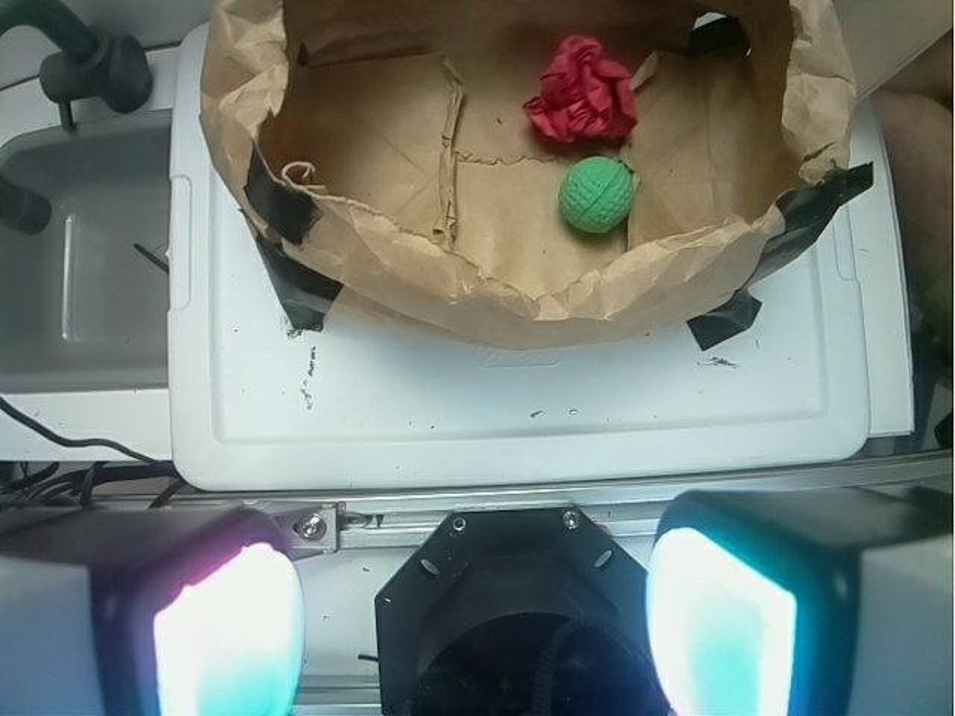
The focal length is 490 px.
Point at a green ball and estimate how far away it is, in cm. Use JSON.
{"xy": [599, 194], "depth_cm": 25.5}
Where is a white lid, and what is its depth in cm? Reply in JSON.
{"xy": [508, 403], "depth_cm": 28.2}
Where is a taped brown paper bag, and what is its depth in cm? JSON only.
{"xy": [433, 255], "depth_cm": 15.9}
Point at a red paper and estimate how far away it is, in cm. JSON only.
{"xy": [582, 93], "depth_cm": 25.4}
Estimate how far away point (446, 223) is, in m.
0.283
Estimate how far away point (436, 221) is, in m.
0.284
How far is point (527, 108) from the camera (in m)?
0.268
